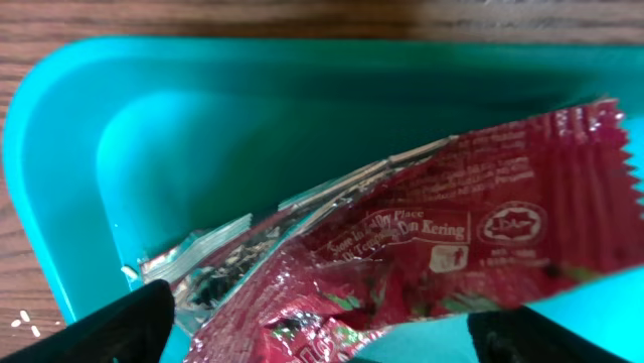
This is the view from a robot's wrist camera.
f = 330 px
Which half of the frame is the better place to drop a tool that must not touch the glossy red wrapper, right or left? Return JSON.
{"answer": "left"}
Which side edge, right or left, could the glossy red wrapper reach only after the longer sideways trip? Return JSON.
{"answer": "left"}
